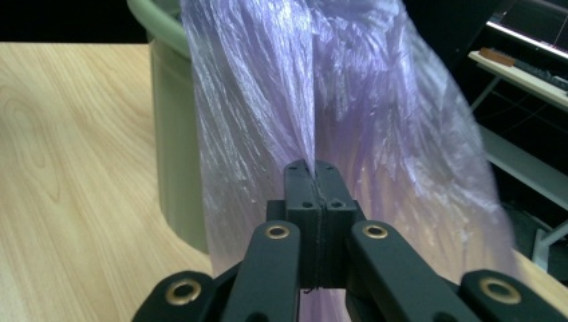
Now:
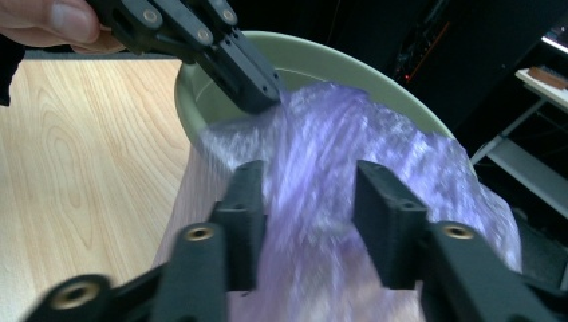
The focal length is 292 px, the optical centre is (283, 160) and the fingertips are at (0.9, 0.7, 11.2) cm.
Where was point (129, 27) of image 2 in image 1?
out of view
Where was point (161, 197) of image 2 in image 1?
[131, 158]
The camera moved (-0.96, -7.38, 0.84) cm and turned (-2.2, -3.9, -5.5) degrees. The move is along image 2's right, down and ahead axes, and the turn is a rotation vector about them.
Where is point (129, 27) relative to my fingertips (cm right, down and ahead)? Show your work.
In image 1: out of view, so can't triangulate
Depth by eye ≈ 12.1 cm
Right of the camera = (x − centre x) × depth / focal length = (129 − 283) × 12.1 / 292 = -6.4 cm
Down from the camera = (y − centre y) × depth / focal length = (27 − 160) × 12.1 / 292 = -5.5 cm
From the fingertips = (right, down, depth) − fingertips = (-6.4, -5.5, 12.1) − (0.9, 0.7, 11.2) = (-7.3, -6.2, 0.9) cm
Between the fingers? no
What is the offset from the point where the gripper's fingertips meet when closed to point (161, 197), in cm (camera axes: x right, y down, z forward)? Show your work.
In image 1: (131, 158)
Lens distortion: small
With the camera's turn undone = (131, 158) rotated by (2.2, 3.9, 5.5) degrees = (157, 134)
Disparity in y = 134 − 197 = -63 px
Pixels from centre = 134 − 160 = -26 px
Depth = (focal length × move down − pixels from centre × move ahead) / disparity = (292 × (-7.38) − (-26) × 0.84) / (-63) = (-2154.96 − (-21.84)) / (-63) = -2133.12 / (-63) = 33.9 cm
Right of the camera = (x − centre x) × depth / focal length = (161 − 283) × 33.9 / 292 = -14.2 cm
Down from the camera = (y − centre y) × depth / focal length = (197 − 160) × 33.9 / 292 = 4.3 cm
From the fingertips = (right, down, depth) − fingertips = (-14.2, 4.3, 33.9) − (0.9, 0.7, 11.2) = (-15.1, 3.6, 22.7) cm
Between the fingers? no
